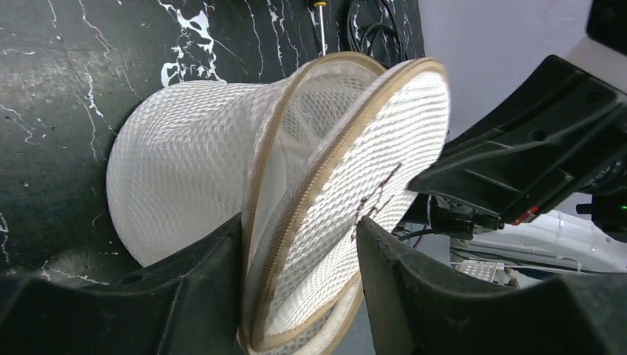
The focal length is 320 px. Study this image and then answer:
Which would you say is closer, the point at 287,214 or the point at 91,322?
the point at 91,322

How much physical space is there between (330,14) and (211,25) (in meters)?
0.180

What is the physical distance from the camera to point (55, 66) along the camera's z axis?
0.187 metres

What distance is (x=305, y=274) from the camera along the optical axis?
12.9cm

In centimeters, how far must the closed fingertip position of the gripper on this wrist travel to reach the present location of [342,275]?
4.6

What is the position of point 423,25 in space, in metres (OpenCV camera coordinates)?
(0.234, -0.314, 0.643)

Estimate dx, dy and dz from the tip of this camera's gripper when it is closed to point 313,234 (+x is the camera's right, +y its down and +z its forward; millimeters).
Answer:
(4, 2, -33)

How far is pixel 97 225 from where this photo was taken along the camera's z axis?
206mm

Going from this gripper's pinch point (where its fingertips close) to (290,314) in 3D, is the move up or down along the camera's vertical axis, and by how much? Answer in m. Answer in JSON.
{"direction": "down", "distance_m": 0.039}

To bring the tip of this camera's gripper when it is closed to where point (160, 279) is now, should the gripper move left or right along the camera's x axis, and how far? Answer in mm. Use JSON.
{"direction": "left", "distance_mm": 31}

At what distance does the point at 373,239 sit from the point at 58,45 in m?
0.214

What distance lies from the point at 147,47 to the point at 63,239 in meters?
0.140

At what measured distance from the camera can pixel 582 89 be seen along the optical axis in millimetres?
186

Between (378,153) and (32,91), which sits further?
(32,91)

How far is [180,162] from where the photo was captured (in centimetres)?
16.7

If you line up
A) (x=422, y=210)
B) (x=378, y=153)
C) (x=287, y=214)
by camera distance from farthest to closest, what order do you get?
(x=422, y=210) → (x=378, y=153) → (x=287, y=214)

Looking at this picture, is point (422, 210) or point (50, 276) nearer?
point (50, 276)

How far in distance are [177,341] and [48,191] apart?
17.7 cm

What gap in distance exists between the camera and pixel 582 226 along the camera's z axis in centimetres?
43.4

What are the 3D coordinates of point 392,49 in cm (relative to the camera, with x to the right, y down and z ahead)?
(13.8, -21.2, 51.4)

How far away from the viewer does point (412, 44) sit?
578 mm

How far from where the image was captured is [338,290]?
0.581 ft

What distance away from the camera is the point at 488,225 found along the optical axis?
16.49 inches

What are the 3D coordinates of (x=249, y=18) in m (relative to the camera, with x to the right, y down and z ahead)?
(-0.054, -0.151, 0.296)

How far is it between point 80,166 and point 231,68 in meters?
0.144

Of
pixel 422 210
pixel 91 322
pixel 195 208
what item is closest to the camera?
pixel 91 322

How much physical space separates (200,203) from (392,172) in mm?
100
